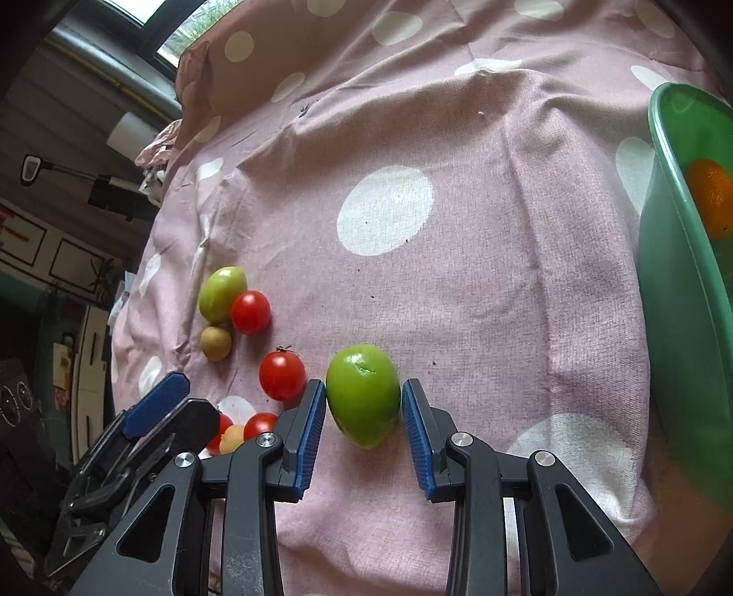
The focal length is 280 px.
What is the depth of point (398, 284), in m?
0.153
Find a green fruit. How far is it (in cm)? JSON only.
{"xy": [363, 395], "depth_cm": 10.8}
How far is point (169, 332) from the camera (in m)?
0.214
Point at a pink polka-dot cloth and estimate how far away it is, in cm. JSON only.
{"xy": [458, 298], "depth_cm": 13.4}
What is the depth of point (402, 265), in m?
0.155
